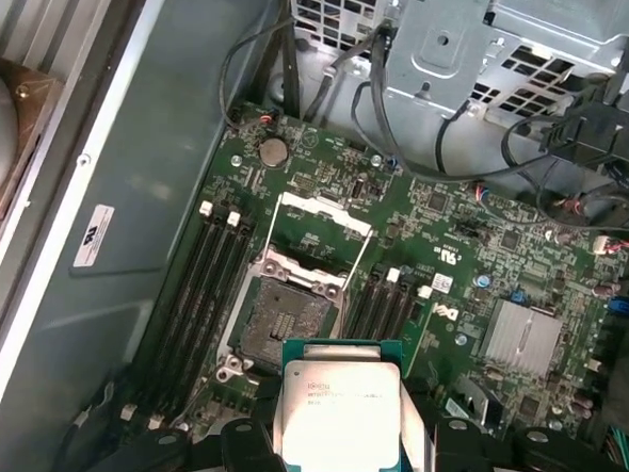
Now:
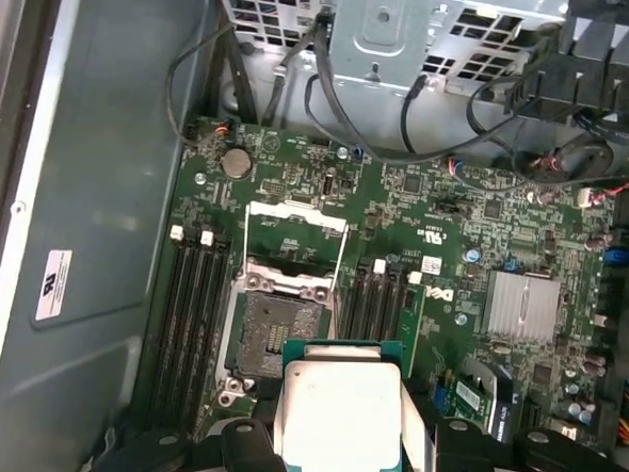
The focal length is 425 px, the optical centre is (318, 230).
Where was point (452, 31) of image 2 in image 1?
[504, 64]
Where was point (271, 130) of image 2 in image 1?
[311, 127]
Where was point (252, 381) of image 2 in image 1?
[251, 362]
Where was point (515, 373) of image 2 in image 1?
[503, 400]
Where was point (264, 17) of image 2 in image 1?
[326, 18]
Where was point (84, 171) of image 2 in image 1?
[140, 135]
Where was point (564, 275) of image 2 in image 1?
[567, 315]
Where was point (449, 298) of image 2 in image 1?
[453, 318]
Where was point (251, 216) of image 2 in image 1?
[281, 205]
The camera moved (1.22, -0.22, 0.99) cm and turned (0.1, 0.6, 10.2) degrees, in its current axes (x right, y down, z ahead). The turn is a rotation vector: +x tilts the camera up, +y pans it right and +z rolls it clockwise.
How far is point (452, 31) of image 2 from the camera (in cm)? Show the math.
In image 1: (504, 64)
Lens distortion: small
Corrected for the turn = (504, 64) rotated by (-0.1, -0.6, -10.2) degrees = (467, 36)
Parallax in x = 467 − 452 = 15 px
Pixels from centre = 467 − 318 = 149 px
Depth = (focal length × move right − pixels from centre × move ahead) / parallax = (425 × 1.22 − 149 × 0.99) / 15 = (518.5 − 147.51) / 15 = 370.99 / 15 = 24.7 cm
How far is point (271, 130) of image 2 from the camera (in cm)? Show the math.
In image 1: (311, 127)
Lens distortion: small
Corrected for the turn = (311, 127) rotated by (-0.1, -0.6, -10.2) degrees = (289, 131)
Parallax in x = 289 − 271 = 18 px
Pixels from centre = 289 − 318 = -29 px
Depth = (focal length × move right − pixels from centre × move ahead) / parallax = (425 × 1.22 − (-29) × 0.99) / 18 = (518.5 − (-28.71)) / 18 = 547.21 / 18 = 30.4 cm
